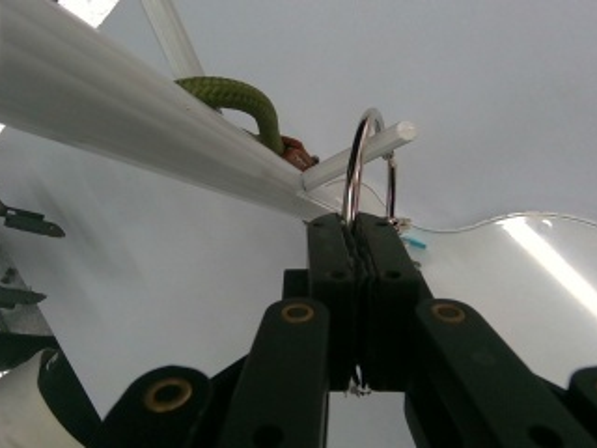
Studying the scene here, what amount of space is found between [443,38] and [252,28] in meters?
0.151

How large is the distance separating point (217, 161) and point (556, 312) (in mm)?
237

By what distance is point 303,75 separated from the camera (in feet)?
1.029

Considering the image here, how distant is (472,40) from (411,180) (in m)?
0.105

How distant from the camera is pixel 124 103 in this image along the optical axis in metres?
0.069

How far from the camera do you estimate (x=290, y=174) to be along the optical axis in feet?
0.483

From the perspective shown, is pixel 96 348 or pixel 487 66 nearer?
pixel 487 66

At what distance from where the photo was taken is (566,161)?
0.250 metres

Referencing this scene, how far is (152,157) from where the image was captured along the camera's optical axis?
8.4 centimetres

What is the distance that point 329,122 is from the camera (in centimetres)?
30.4

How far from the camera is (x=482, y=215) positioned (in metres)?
0.263

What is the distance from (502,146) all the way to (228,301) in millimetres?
228

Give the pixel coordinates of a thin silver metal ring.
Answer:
[357,159]

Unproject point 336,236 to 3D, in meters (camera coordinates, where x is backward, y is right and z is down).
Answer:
(-0.104, 0.010, 0.003)

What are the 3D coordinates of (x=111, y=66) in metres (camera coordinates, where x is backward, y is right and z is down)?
(-0.065, -0.030, -0.025)

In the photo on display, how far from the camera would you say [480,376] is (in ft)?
0.177

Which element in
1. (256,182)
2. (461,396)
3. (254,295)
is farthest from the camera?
(254,295)

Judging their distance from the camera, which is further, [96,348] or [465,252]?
[96,348]
